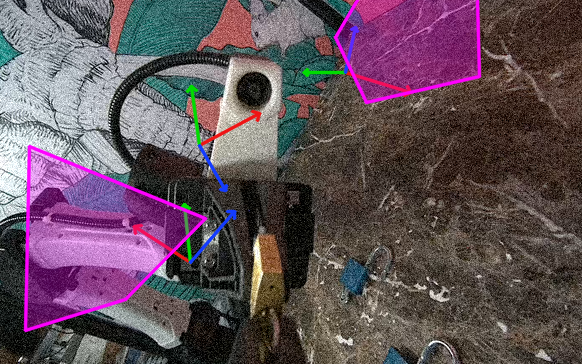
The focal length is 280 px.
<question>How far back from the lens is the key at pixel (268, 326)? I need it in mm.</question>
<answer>around 87 millimeters</answer>
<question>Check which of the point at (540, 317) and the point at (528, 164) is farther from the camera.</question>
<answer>the point at (528, 164)</answer>
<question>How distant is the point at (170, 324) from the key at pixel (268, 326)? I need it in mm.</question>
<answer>around 447 millimeters</answer>
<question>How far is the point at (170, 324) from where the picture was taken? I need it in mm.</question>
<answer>around 452 millimeters</answer>
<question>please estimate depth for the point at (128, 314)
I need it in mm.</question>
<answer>around 412 millimeters</answer>
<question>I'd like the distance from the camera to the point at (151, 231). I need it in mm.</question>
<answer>around 307 millimeters</answer>
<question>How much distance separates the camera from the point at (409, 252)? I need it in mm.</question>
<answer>around 352 millimeters</answer>
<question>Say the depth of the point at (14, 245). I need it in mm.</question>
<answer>around 287 millimeters</answer>
